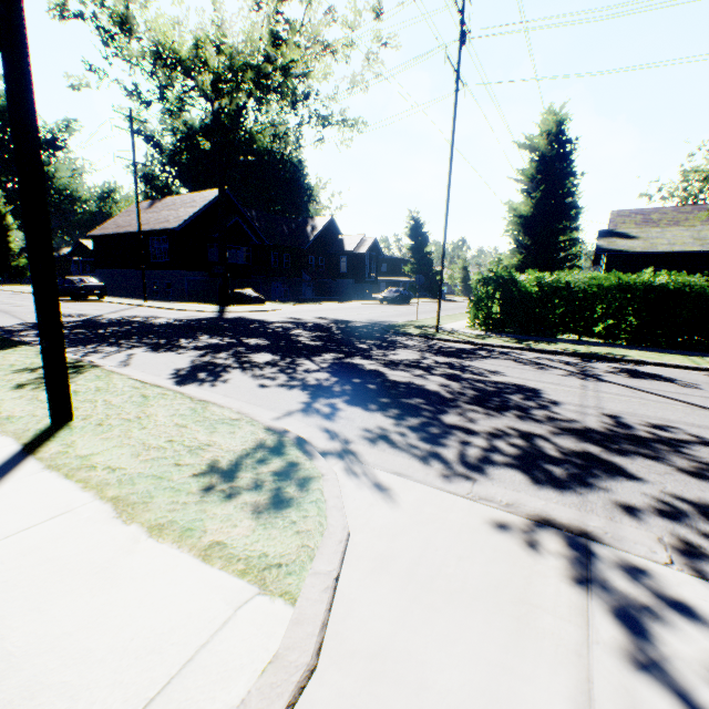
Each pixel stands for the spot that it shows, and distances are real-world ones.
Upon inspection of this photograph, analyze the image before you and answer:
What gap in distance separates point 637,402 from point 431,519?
210 inches

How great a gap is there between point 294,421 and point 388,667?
3170mm

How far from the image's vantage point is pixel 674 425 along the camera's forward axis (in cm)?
495

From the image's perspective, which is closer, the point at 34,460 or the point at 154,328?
the point at 34,460

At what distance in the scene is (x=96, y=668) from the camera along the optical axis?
61.5 inches

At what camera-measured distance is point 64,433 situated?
3.84 meters

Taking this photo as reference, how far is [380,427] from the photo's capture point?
4539 mm

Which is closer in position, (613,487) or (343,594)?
(343,594)

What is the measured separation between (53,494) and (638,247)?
97.5 feet

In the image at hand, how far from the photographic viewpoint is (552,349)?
34.9ft

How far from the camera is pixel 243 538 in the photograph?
2365 millimetres

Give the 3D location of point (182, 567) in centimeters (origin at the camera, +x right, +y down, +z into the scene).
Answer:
(-103, 127, 211)

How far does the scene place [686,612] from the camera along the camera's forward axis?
2.00 meters

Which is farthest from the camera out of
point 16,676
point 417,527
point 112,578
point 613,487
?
point 613,487

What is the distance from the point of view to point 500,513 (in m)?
2.84

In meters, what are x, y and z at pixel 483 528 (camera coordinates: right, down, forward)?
(0.96, 1.30, 2.63)

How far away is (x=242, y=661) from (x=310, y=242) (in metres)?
43.4

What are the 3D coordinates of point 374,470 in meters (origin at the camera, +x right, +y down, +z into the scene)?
(0.20, 1.13, 3.47)

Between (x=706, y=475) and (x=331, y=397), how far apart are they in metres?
4.48

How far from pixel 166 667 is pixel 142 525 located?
1110 millimetres

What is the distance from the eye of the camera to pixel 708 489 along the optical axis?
131 inches

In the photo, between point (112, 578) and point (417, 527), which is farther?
point (417, 527)

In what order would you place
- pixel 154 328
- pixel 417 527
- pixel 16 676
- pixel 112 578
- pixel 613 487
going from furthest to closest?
pixel 154 328
pixel 613 487
pixel 417 527
pixel 112 578
pixel 16 676
